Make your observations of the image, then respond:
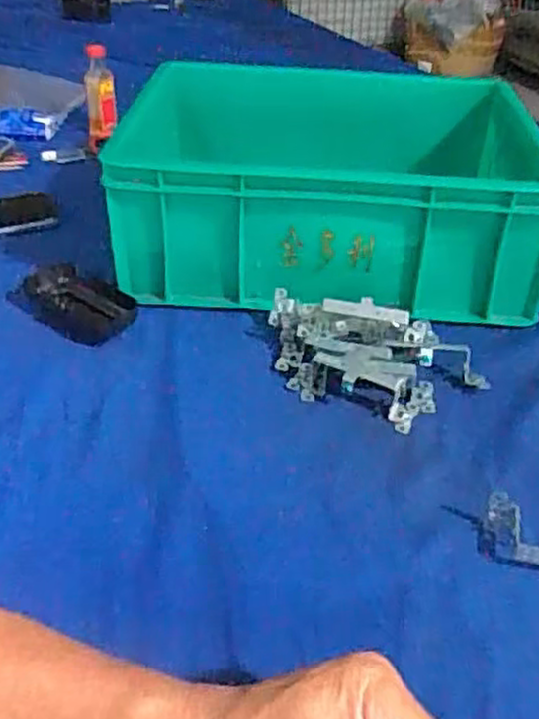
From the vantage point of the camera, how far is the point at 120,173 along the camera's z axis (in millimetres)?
587

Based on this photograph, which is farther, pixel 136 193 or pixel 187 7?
pixel 187 7

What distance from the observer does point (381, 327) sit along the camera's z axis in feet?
1.975

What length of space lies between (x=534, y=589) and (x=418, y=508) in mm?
86

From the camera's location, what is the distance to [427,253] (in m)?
0.620

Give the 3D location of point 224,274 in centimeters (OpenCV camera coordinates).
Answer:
(-4.0, -7.9, 64.9)

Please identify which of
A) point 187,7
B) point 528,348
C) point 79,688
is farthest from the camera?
point 187,7

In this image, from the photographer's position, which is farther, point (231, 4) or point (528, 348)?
point (231, 4)

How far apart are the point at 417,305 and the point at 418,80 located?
31.1 cm

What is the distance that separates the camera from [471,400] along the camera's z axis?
576mm

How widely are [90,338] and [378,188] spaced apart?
0.910 feet

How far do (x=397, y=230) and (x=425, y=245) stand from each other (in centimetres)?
2.9

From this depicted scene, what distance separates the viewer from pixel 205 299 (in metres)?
0.664

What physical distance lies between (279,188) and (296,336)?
12.4cm

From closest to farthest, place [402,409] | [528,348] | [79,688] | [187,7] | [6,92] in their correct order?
[79,688]
[402,409]
[528,348]
[6,92]
[187,7]

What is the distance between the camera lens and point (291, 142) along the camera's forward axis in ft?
2.823

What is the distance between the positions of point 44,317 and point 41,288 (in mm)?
30

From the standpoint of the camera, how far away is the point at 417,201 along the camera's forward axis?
58.5 cm

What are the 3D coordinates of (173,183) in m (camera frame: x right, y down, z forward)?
(-0.079, -0.148, 0.590)

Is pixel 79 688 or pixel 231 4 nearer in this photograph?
pixel 79 688

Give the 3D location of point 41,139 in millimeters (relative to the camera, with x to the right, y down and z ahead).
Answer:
(-306, -299, 955)

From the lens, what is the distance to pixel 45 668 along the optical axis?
0.334 meters

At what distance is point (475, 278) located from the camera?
0.634 m
